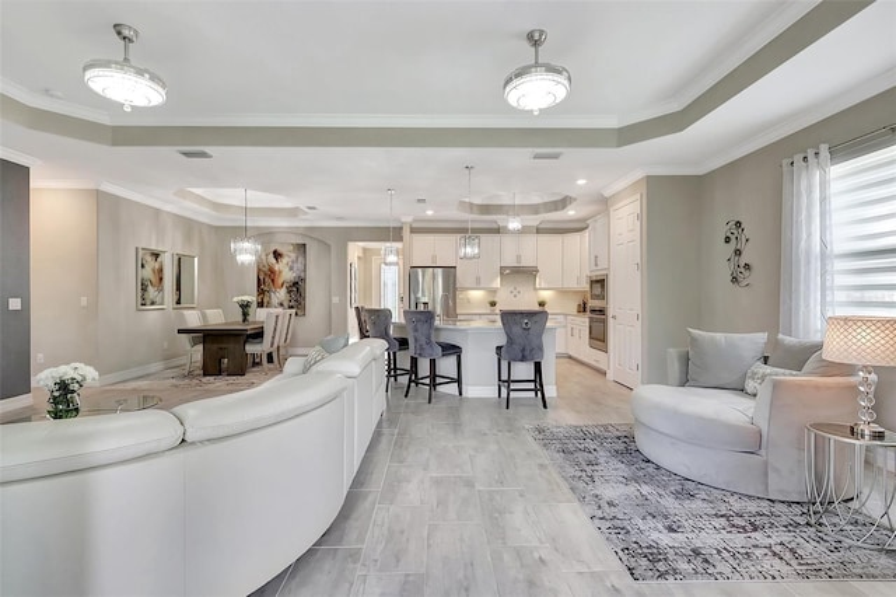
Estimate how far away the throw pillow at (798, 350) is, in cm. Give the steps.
Edge pixels: (773, 342), (821, 348)
Physical size ≈ 34.3 cm
Apparent size = √((821 - 773)² + (348 - 342)²) = 48 px
Focal length ≈ 410 px
Depth = focal length × physical size / apparent size = 410 × 34.3 / 48 = 293.0 cm
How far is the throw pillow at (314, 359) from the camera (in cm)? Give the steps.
Edge pixels: (302, 372), (328, 352)
Physical size ≈ 25.8 cm
Apparent size = √((328 - 302)² + (372 - 352)²) = 33 px
Depth = focal length × physical size / apparent size = 410 × 25.8 / 33 = 320.5 cm
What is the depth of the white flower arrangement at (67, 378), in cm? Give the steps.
Edge pixels: (35, 377), (99, 377)
Physical size ≈ 38.4 cm
Apparent size = 99 - 35 = 64 px
Depth = focal length × physical size / apparent size = 410 × 38.4 / 64 = 246.0 cm
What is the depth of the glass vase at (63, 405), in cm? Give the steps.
Edge pixels: (47, 405), (80, 405)
Physical size ≈ 20.1 cm
Apparent size = 80 - 47 = 33 px
Depth = focal length × physical size / apparent size = 410 × 20.1 / 33 = 249.7 cm
